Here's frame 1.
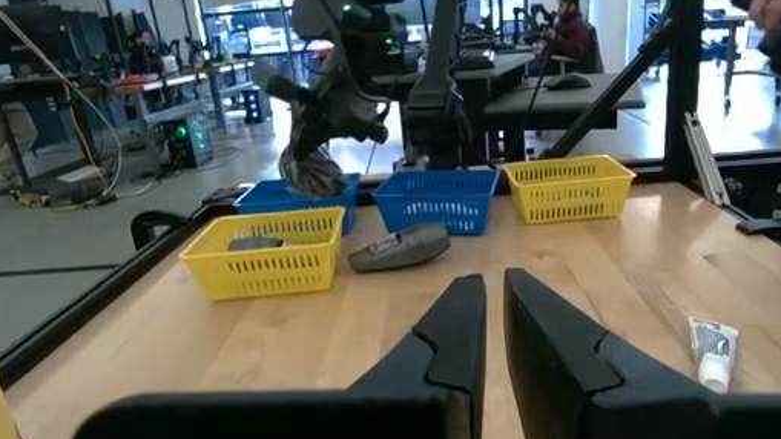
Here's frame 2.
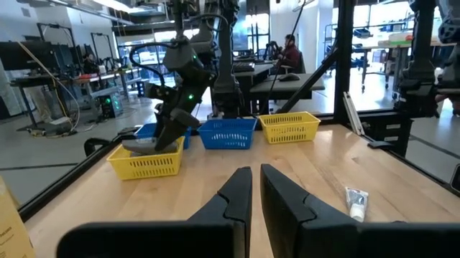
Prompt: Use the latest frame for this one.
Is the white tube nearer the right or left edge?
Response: right

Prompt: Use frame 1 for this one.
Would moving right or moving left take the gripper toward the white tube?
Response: right

